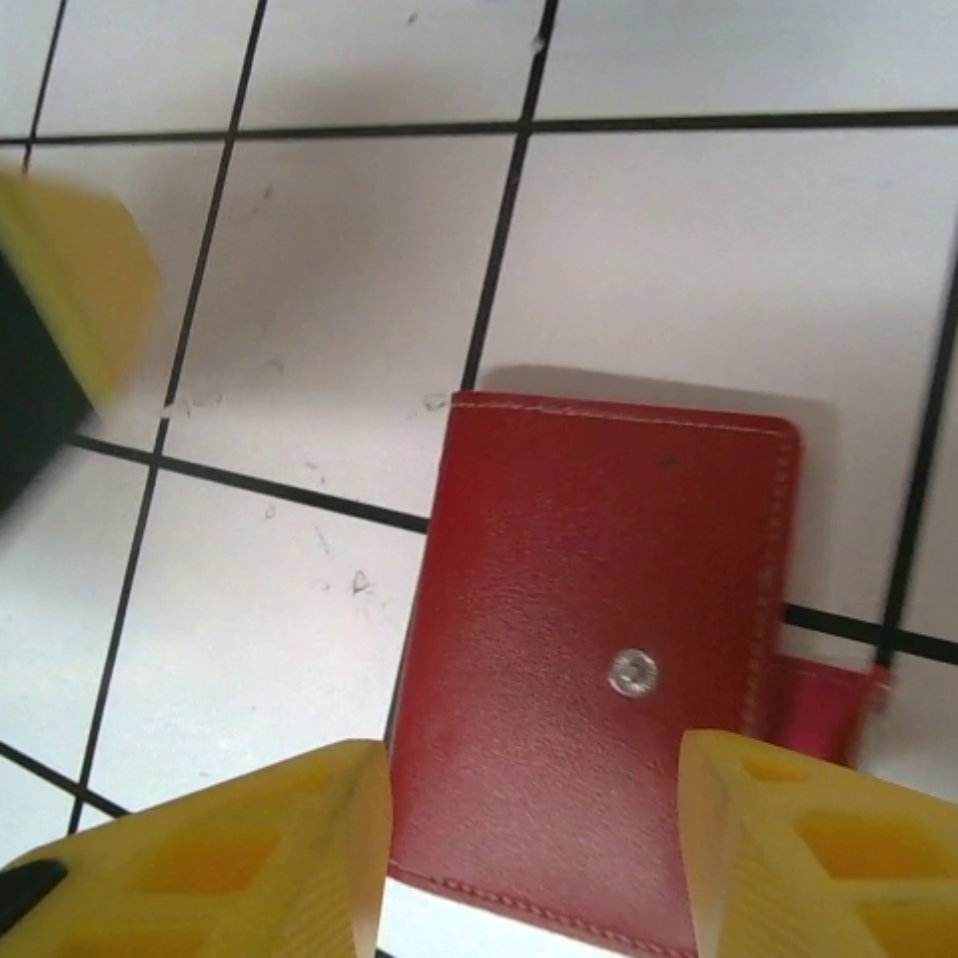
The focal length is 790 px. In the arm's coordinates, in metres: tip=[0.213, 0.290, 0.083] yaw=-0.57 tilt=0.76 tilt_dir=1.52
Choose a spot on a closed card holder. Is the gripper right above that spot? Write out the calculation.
Closed card holder: pixel (595, 659)
Spot straight below the gripper: (670, 722)
Error right in the picture: about -0.014 m
Error up in the picture: about 0.011 m
Picture right, in the arm's axes = (cos(yaw), sin(yaw)) = (cos(-0.57), sin(-0.57)) = (0.842, -0.540)
Picture up, in the arm's axes = (-sin(yaw), cos(yaw)) = (0.540, 0.842)
Move = error right * picture right + error up * picture up = -0.014 * (0.842, -0.540) + 0.011 * (0.540, 0.842) = (-0.006, 0.017) m
New position = tip + move = (0.213, 0.290) + (-0.006, 0.017) = (0.207, 0.307) m
Length of the move = sqrt((-0.006)^2 + 0.017^2) = 0.018 m
Lined up (within 0.02 m)? 0.018 < 0.02, so yes
